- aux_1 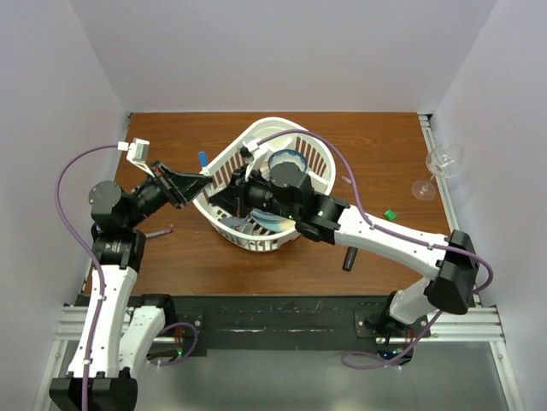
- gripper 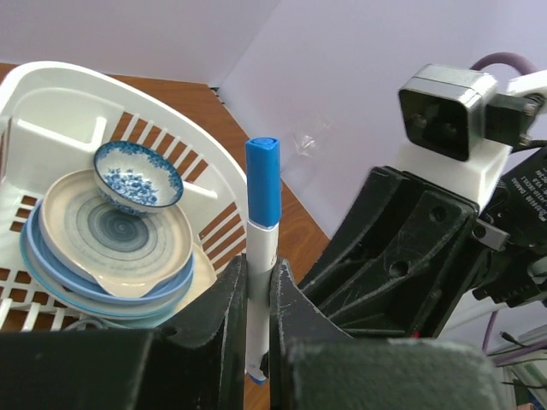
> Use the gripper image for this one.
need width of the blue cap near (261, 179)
Roughly 1.1 cm
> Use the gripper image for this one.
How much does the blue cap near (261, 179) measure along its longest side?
Roughly 3.2 cm
